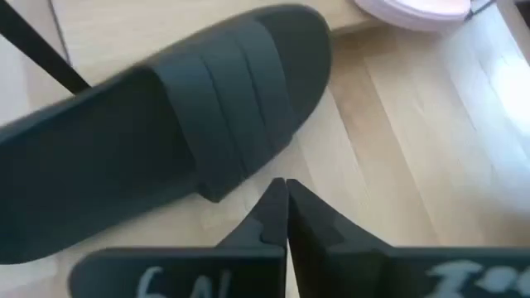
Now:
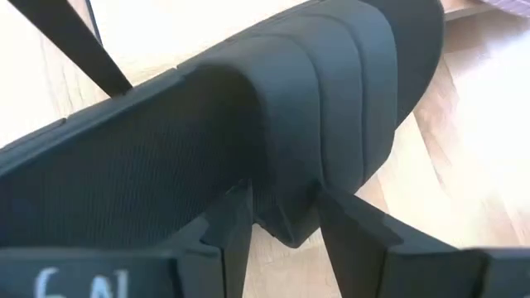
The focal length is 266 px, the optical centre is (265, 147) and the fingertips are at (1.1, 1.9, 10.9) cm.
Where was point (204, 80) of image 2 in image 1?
[139, 81]
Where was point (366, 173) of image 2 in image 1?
[273, 152]
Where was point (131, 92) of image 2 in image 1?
[87, 90]
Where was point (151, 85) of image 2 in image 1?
[100, 85]
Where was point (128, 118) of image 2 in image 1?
[84, 111]
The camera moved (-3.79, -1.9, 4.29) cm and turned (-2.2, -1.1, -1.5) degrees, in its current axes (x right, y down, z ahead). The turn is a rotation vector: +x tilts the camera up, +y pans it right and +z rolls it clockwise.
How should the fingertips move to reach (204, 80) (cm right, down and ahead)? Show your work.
Same point in image 1: (139, 81)
Lens distortion: small
Corrected for the turn = (139, 81) rotated by (2.2, 1.1, 1.5) degrees = (146, 67)
Disparity in x = 146 - 204 = -58 px
Pixels from centre = 146 - 265 = -119 px
Depth = (focal length * move right - pixels from centre * move ahead) / disparity = (266 * (-3.79) - (-119) * 4.29) / (-58) = (-1008.14 - (-510.51)) / (-58) = -497.63 / (-58) = 8.6 cm
Right of the camera = (x - centre x) * depth / focal length = (204 - 265) * 8.6 / 266 = -2.0 cm
Down from the camera = (y - centre y) * depth / focal length = (80 - 147) * 8.6 / 266 = -2.2 cm
From the fingertips = (right, down, depth) - fingertips = (-2.0, -2.2, 8.6) - (1.1, 1.9, 10.9) = (-3.1, -4.1, -2.3) cm
Would closing now pinch that exact spot? no
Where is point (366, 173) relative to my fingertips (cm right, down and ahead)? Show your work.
Same point in image 1: (273, 152)
Lens distortion: small
Corrected for the turn = (273, 152) rotated by (2.2, 1.1, 1.5) degrees = (278, 142)
Disparity in x = 278 - 366 = -88 px
Pixels from centre = 278 - 265 = 13 px
Depth = (focal length * move right - pixels from centre * move ahead) / disparity = (266 * (-3.79) - 13 * 4.29) / (-88) = (-1008.14 - 55.77) / (-88) = -1063.91 / (-88) = 12.1 cm
Right of the camera = (x - centre x) * depth / focal length = (366 - 265) * 12.1 / 266 = 4.6 cm
Down from the camera = (y - centre y) * depth / focal length = (173 - 147) * 12.1 / 266 = 1.2 cm
From the fingertips = (right, down, depth) - fingertips = (4.6, 1.2, 12.1) - (1.1, 1.9, 10.9) = (3.5, -0.7, 1.2) cm
Would closing now pinch that exact spot? maybe
